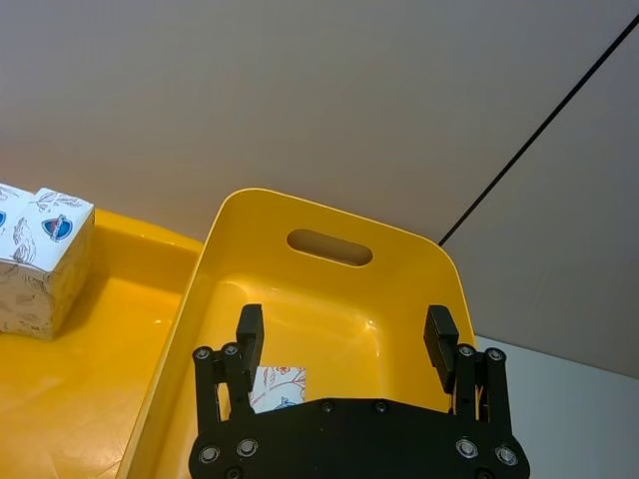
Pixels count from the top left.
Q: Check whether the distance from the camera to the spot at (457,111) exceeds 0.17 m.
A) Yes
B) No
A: A) Yes
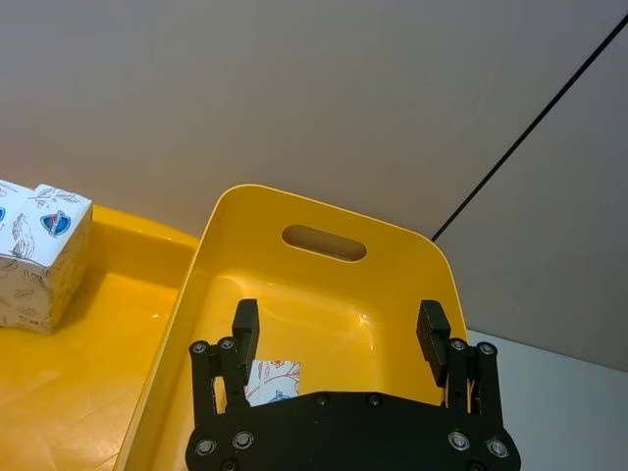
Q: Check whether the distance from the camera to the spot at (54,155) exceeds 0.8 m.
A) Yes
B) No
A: B) No
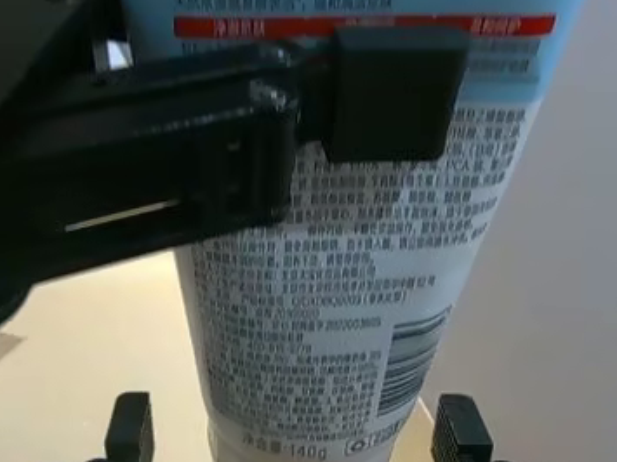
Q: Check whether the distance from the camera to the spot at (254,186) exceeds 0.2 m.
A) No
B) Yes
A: A) No
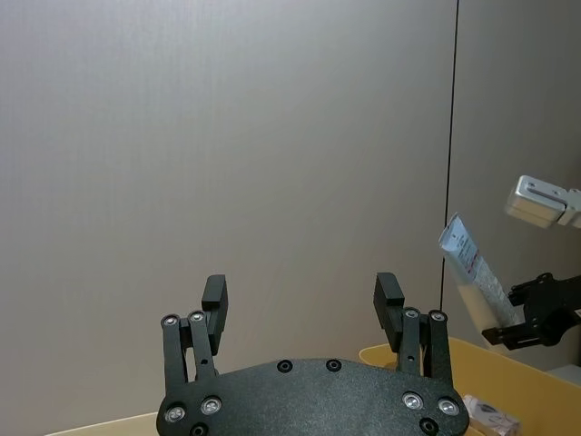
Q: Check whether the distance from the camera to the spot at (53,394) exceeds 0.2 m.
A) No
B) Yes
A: B) Yes
